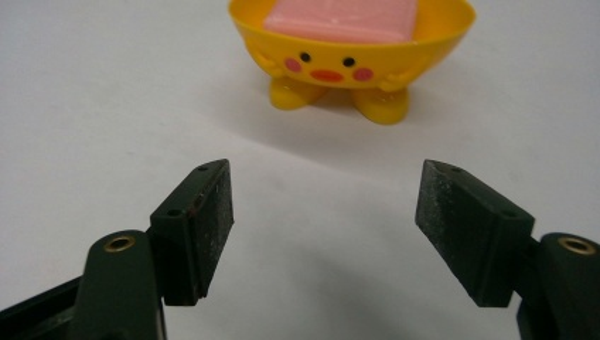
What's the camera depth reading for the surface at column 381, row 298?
12.8 cm from the camera.
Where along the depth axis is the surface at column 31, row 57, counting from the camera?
About 25.9 cm.
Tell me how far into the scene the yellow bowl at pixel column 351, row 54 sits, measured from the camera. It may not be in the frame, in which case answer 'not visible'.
I'd say 13.7 cm.
